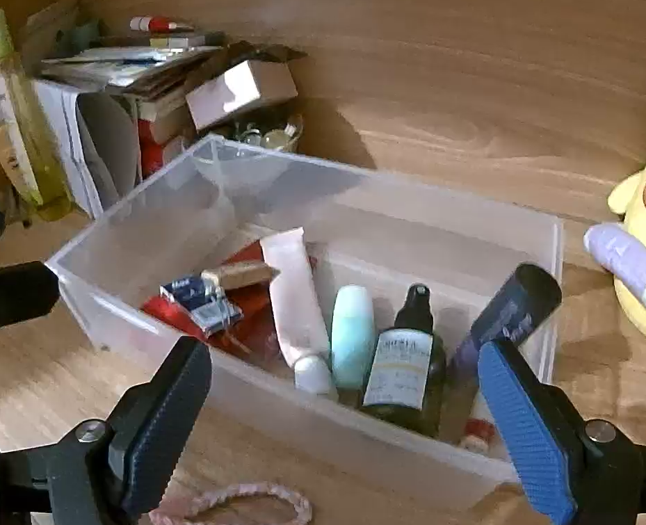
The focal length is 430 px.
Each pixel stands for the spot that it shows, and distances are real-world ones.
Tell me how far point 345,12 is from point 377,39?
1.43 inches

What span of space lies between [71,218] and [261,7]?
0.909 feet

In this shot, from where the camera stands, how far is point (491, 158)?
0.346m

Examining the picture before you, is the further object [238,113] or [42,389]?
[238,113]

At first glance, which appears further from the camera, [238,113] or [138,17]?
[138,17]

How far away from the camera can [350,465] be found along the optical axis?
0.632 ft

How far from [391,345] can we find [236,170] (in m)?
0.186

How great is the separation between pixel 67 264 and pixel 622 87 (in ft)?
1.337

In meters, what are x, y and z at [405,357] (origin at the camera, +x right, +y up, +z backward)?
(0.040, -0.046, -0.202)

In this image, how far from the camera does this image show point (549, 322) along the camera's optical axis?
0.173 meters

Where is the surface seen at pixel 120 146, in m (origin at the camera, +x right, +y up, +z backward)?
(-0.179, 0.099, -0.338)

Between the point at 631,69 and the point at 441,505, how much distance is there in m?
0.326

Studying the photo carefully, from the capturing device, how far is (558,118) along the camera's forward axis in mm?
297

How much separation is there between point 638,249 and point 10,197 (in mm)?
588

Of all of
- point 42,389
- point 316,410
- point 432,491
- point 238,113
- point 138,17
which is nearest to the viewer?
point 316,410

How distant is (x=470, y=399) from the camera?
22.1 cm

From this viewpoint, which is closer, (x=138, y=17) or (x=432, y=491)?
(x=432, y=491)

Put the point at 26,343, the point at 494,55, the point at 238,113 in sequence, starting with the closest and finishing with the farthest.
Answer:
the point at 26,343 < the point at 494,55 < the point at 238,113

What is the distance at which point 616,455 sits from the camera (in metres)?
0.062

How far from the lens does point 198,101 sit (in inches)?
13.41

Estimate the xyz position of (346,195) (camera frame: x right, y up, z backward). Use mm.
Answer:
(16, 45, -286)

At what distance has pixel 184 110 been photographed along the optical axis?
35.8 centimetres

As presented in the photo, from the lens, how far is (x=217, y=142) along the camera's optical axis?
309 millimetres
